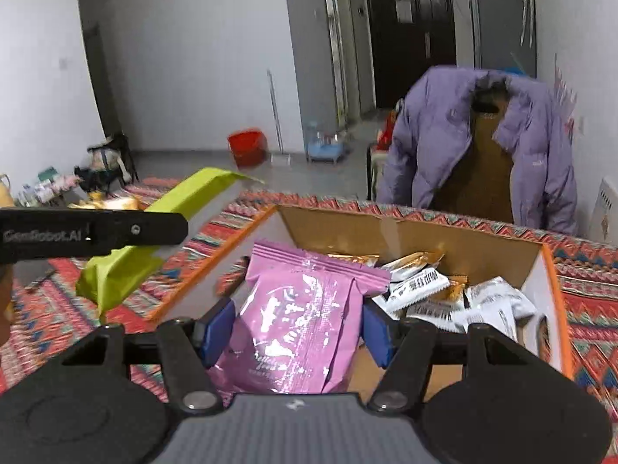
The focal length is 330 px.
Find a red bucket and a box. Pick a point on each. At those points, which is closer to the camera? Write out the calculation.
Red bucket: at (248, 145), depth ≈ 282.0 cm
Box: at (478, 255), depth ≈ 30.7 cm
Comparison: 30.7 < 282.0
Answer: box
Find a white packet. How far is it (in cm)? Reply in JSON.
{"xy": [481, 294], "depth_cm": 28.9}
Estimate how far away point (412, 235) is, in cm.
33.9
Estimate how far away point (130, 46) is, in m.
2.985
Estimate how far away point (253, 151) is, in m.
2.818
